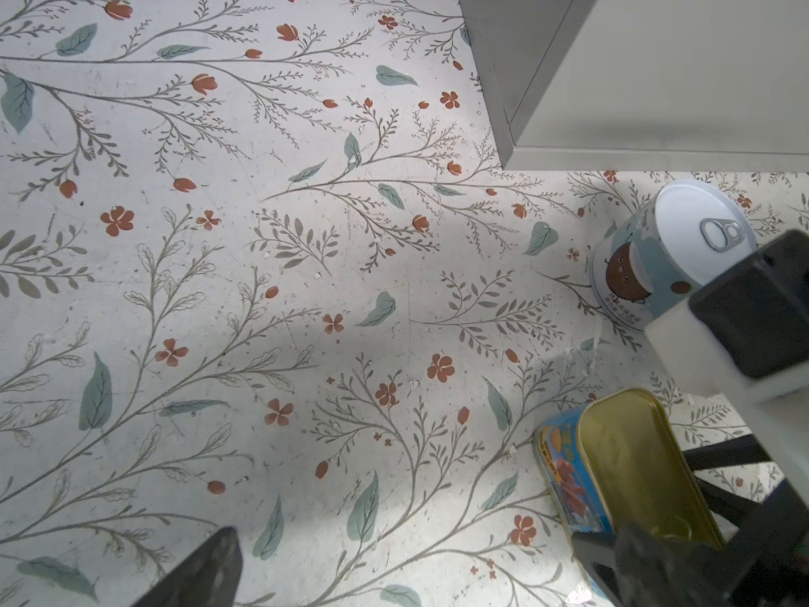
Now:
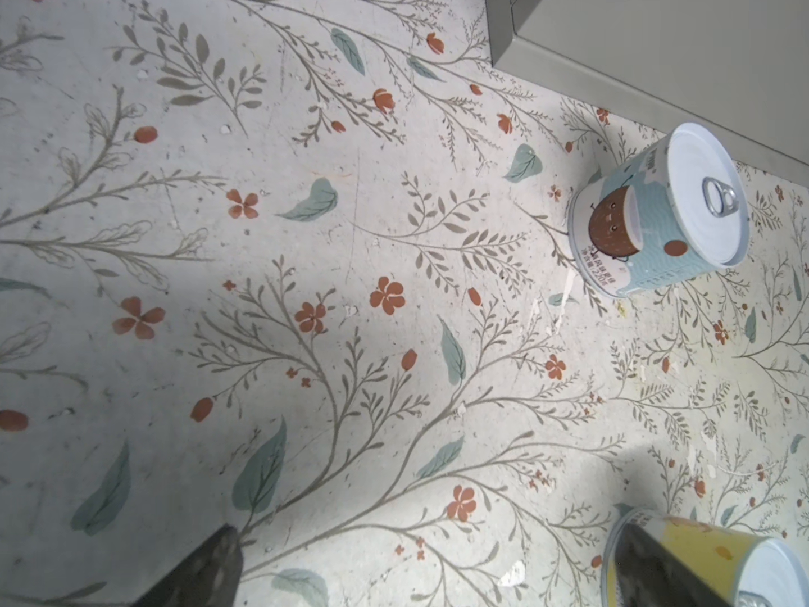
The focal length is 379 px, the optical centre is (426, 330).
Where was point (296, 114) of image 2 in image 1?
[361, 251]
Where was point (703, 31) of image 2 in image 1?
[677, 99]
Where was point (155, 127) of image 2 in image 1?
[276, 286]
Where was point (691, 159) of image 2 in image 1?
[685, 208]
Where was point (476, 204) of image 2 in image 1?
[503, 281]
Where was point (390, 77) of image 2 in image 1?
[423, 205]
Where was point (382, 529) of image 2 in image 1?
[458, 553]
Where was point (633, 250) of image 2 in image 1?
[647, 293]
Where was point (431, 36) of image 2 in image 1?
[450, 164]
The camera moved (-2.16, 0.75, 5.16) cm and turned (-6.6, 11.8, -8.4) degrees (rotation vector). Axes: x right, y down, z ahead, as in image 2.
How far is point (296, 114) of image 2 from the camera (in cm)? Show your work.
Match in image 1: (361, 251)
Lens distortion: small, but non-square pixels can throw off triangulation
Estimated depth: about 16.8 cm
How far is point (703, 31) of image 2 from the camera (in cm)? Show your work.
Match in image 1: (677, 99)
Lens distortion: small, but non-square pixels can throw off triangulation
Estimated depth: about 21.6 cm
